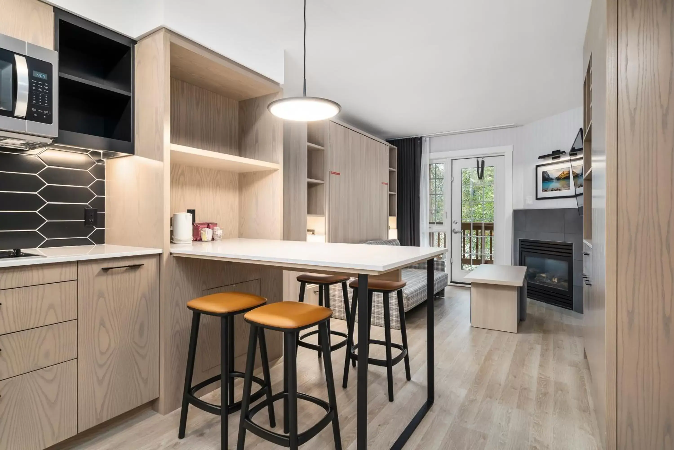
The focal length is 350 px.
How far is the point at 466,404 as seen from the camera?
6.81ft

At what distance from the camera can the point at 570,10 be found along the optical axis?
229 centimetres

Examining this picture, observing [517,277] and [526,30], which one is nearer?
[526,30]

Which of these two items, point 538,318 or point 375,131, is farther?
point 375,131

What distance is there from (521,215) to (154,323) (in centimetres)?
469

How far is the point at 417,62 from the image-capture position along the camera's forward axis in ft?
10.1

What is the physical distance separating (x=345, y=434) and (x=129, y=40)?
2.49 metres

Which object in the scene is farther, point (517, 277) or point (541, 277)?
point (541, 277)

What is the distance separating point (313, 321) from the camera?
146cm

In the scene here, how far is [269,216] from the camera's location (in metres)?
2.64

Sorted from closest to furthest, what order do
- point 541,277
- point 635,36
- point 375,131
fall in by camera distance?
1. point 635,36
2. point 541,277
3. point 375,131

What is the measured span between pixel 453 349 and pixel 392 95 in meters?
2.69

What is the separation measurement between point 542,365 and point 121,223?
3.09 m

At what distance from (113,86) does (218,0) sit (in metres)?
0.83

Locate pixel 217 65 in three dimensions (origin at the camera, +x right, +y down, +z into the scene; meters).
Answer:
(-0.75, -1.00, 2.19)

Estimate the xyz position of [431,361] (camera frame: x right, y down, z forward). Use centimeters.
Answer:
(56, 81, 209)

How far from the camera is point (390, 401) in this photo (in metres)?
2.09

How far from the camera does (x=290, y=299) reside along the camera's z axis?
3475 mm

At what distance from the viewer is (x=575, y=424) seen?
6.15ft

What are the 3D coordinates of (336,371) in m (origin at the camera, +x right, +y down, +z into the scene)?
(0.00, 1.04, 2.51)

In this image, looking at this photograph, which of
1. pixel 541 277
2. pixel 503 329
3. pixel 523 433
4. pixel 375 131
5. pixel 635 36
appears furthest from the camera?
pixel 375 131

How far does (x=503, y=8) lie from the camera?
2266 millimetres

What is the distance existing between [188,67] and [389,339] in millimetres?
2119
